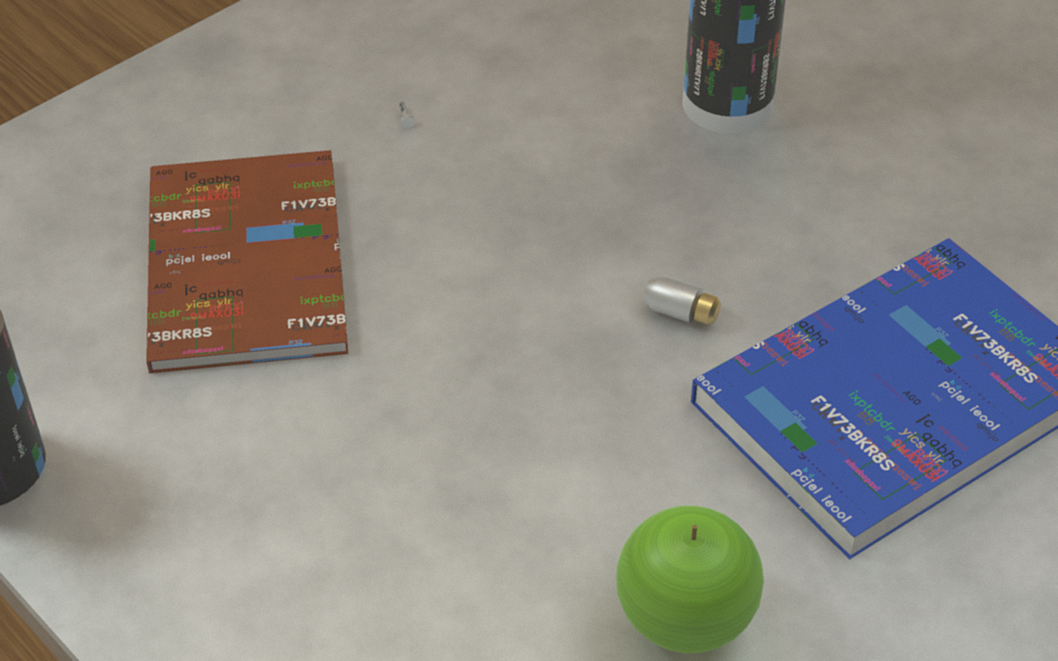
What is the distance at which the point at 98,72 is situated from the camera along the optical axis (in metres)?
2.37

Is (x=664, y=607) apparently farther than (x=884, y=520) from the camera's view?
No

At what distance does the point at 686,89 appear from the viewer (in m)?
1.25

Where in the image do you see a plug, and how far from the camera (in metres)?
(681, 300), 1.111 metres

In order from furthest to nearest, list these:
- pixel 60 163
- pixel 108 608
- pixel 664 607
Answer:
pixel 60 163 → pixel 108 608 → pixel 664 607

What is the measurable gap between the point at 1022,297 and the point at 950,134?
0.581 ft

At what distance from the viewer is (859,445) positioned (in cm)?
103.1

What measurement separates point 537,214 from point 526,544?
0.27 meters

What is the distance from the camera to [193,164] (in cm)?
121.1

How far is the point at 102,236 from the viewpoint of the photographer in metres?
1.18

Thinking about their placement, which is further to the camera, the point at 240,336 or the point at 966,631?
the point at 240,336

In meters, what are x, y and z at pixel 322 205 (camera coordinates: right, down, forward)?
(-0.134, -0.081, 1.183)

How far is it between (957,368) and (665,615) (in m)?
0.27

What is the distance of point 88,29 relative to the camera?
2435 millimetres

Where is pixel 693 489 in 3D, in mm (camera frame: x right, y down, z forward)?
(93, 91, 1037)

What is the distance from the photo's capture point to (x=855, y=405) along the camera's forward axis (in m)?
1.05

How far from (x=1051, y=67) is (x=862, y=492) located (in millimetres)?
437

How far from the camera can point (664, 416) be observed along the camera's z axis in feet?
3.52
